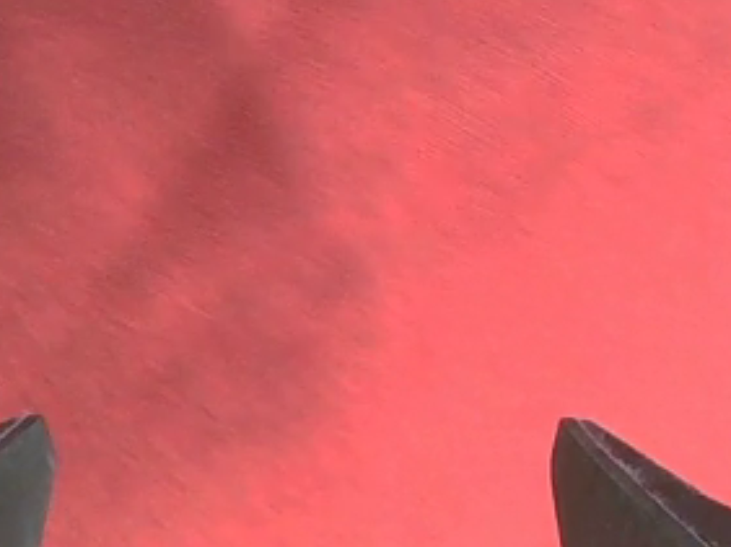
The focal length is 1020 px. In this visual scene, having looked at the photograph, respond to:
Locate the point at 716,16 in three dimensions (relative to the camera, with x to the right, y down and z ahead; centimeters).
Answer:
(7.5, -5.5, 22.0)

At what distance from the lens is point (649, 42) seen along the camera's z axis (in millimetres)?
216

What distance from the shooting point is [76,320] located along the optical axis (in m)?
0.192

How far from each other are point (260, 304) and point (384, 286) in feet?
0.091

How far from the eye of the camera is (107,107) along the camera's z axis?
0.176m

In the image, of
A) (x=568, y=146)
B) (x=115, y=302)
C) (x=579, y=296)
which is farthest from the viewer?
(x=579, y=296)

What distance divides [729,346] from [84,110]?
0.590 ft

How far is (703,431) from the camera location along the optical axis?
0.282m

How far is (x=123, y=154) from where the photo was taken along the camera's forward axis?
18.1 cm

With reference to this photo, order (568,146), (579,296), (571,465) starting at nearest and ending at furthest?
(571,465) < (568,146) < (579,296)

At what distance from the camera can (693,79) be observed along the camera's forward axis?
0.737 feet

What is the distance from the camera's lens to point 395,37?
192 mm

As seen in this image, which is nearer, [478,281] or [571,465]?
[571,465]

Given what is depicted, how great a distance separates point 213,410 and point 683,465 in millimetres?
143

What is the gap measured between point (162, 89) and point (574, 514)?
100 millimetres

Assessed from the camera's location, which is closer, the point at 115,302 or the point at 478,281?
the point at 115,302

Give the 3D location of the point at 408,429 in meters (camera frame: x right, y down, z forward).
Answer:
(0.010, 0.037, 0.238)

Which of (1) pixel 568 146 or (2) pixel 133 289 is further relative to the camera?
(1) pixel 568 146

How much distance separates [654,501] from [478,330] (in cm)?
12.4

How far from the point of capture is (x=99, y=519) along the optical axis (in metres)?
0.214

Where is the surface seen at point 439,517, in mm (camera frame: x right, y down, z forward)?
(19, 62, 255)

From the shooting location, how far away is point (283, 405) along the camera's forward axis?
0.723 feet
